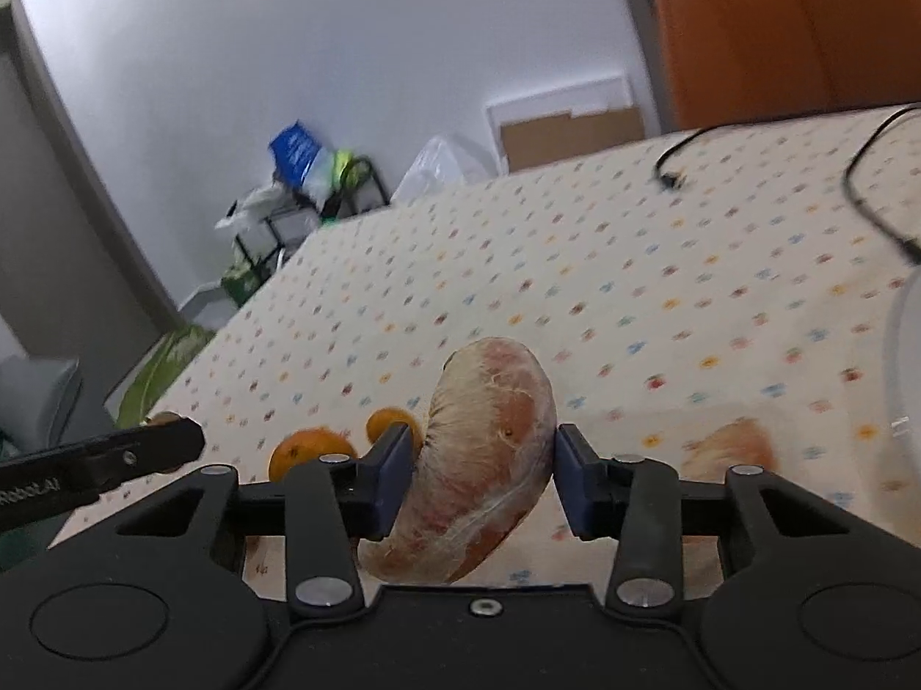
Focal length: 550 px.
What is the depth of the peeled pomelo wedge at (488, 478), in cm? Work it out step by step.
Physical span ≈ 2.9 cm
Edges: (421, 448), (537, 501)
Span in the image = sqrt((537 - 421)^2 + (501 - 448)^2) = 128 px
Distance from the camera = focal length * physical span / span in the image = 550 * 2.9 / 128 = 12.5 cm
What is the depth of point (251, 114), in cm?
187.2
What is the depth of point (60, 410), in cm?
115.9
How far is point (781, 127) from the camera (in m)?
0.400
